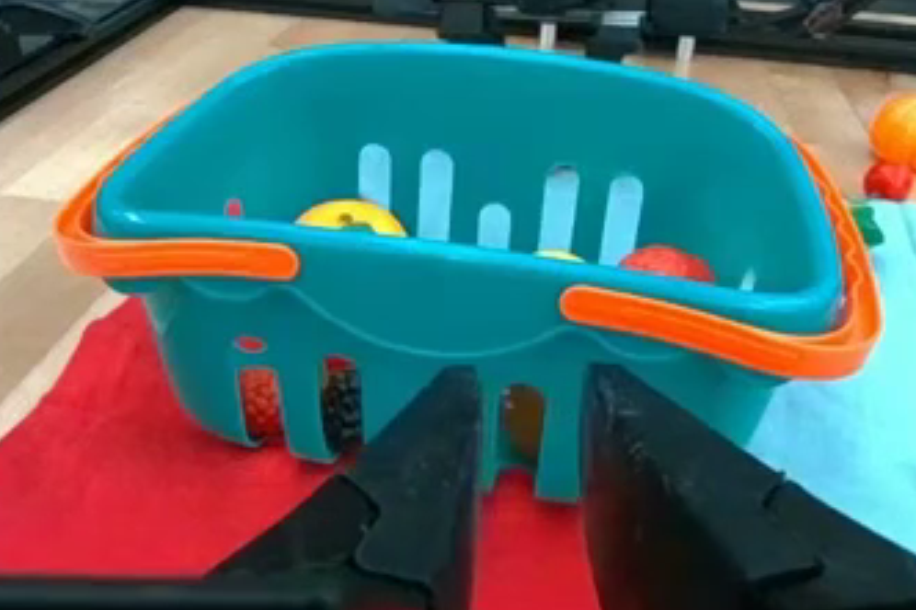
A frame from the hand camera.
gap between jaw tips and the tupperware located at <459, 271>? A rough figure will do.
Looks like 12 centimetres.
